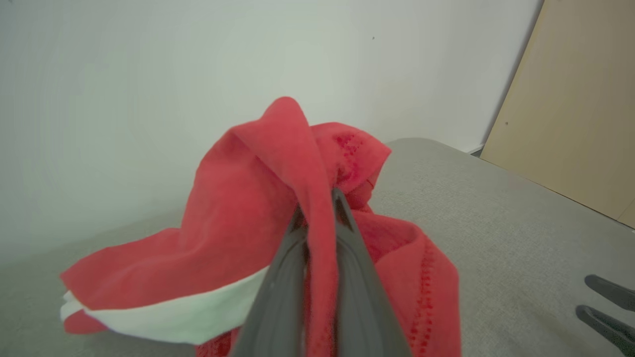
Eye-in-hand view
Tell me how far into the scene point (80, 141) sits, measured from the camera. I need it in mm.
370mm

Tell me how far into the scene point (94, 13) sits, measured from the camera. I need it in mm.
309mm

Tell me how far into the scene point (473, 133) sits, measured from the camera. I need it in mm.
1046mm

